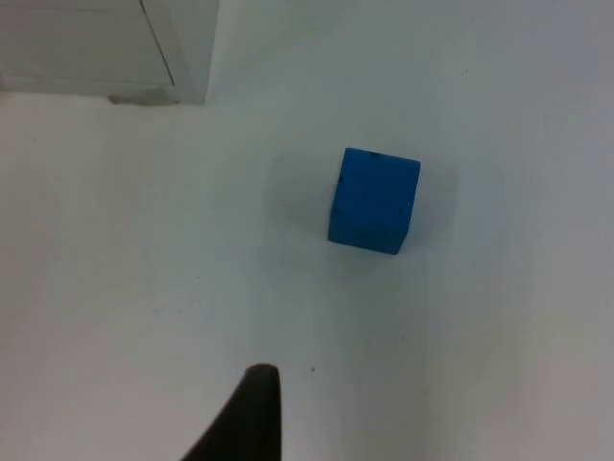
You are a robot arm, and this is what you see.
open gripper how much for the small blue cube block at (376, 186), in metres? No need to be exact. The true width of the small blue cube block at (376, 186) is 0.05 metres.
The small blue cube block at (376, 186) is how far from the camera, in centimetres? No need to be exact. The z-distance from the camera to the small blue cube block at (376, 186) is 37 centimetres.
